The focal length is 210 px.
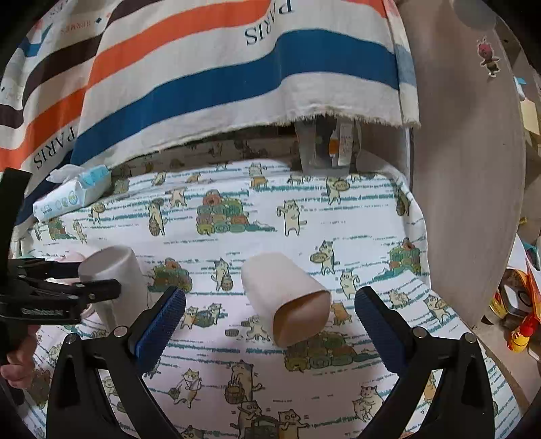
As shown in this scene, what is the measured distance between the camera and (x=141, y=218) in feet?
0.904

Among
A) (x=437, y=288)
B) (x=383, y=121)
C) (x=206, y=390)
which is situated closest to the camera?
(x=206, y=390)

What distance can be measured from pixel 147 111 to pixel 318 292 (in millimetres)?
372

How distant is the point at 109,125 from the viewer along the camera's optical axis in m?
0.272

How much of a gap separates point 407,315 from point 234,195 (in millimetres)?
286

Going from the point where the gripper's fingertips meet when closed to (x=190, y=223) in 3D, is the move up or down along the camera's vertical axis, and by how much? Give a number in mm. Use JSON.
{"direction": "up", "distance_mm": 43}

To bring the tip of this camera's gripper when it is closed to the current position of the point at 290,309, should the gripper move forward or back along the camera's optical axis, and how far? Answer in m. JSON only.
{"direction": "forward", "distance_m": 0.059}

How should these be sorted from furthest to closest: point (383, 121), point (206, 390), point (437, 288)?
point (437, 288) > point (383, 121) > point (206, 390)

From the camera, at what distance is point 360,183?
0.288 metres

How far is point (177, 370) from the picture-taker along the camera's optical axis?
16.3cm

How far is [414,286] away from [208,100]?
1.380 ft

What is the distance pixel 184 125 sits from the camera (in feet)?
0.910

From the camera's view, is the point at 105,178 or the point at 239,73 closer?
the point at 239,73

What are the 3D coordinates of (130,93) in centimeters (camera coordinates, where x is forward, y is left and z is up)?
(24.9, 25.1, 24.1)

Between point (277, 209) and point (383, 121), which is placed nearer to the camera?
point (383, 121)

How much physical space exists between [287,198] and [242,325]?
17.6cm

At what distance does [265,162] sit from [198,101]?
6.47 inches

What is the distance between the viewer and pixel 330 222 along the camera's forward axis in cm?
29.6

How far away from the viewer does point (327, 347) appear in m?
0.192

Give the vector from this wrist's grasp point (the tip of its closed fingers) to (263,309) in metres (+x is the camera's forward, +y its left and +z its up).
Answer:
(0.069, 0.008, -0.046)

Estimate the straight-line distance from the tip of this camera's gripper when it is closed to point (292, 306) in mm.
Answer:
74

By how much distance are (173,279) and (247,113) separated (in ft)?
0.953

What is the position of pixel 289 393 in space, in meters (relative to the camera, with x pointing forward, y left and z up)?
(0.144, -0.018, -0.150)

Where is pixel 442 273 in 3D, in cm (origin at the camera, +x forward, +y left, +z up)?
(22.2, -25.4, -6.7)

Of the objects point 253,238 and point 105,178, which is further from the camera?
point 105,178

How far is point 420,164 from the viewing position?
0.254 metres

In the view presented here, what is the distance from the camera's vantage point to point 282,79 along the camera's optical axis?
0.206 m
